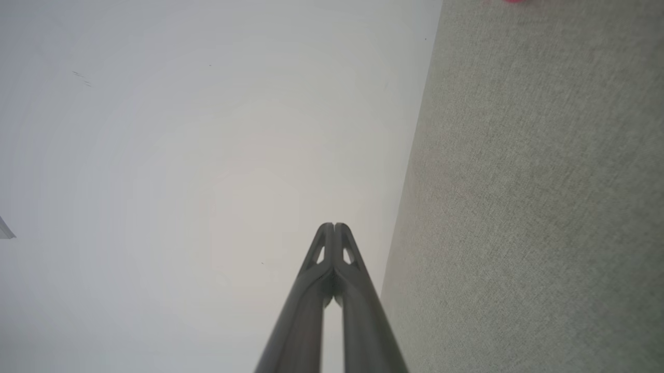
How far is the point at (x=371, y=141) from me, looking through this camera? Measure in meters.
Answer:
around 0.581 meters
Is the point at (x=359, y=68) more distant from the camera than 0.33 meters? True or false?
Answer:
true
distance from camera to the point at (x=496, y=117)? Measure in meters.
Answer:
around 0.182 meters
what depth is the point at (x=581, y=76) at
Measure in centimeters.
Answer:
around 11.9 centimeters
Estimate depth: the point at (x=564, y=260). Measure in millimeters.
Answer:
around 128 millimeters
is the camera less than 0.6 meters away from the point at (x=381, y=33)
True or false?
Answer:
true
